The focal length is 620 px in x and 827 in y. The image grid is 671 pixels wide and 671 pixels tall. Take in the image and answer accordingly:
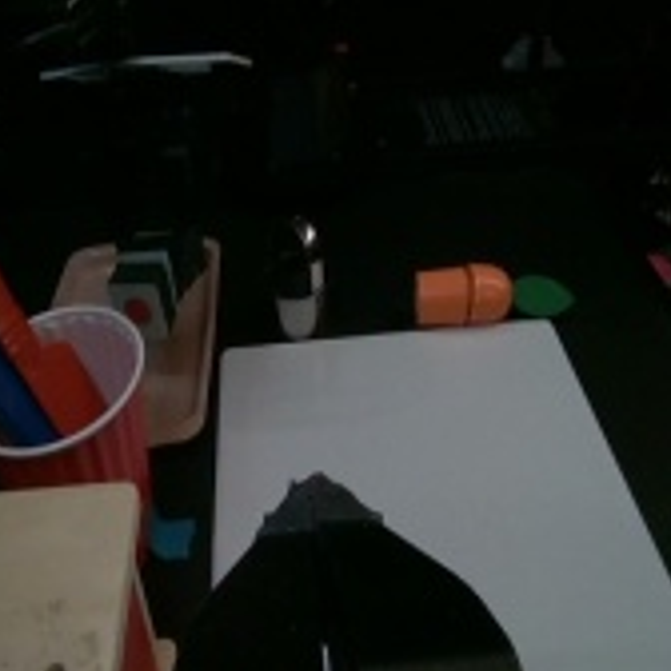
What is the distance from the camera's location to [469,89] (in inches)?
32.82

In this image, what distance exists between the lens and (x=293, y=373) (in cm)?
47.7

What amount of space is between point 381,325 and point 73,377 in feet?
0.817

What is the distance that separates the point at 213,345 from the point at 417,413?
17.7 cm

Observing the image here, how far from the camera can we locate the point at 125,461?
32.5cm

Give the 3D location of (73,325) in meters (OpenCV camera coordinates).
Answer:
(-0.160, -0.005, 0.369)

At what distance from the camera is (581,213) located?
2.050 feet

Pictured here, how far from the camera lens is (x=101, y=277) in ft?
1.971

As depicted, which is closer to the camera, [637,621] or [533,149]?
[637,621]

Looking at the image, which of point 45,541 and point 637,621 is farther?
point 637,621

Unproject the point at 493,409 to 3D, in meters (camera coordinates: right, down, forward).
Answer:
(0.112, 0.040, 0.447)

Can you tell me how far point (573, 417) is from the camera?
17.39 inches

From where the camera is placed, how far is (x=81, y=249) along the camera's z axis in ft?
2.066

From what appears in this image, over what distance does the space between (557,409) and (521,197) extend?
0.821 feet

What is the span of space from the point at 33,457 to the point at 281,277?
0.241m

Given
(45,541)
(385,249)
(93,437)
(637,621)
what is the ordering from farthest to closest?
1. (385,249)
2. (637,621)
3. (93,437)
4. (45,541)

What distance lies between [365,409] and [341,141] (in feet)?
0.992

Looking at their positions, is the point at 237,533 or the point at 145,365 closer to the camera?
the point at 237,533

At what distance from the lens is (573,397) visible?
1.492ft

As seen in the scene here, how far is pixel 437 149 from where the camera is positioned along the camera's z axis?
691mm

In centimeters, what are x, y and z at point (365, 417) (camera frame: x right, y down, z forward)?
(2.1, 4.5, 44.4)

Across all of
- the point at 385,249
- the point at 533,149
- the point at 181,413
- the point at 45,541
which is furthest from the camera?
the point at 533,149

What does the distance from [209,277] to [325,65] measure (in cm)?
22.2
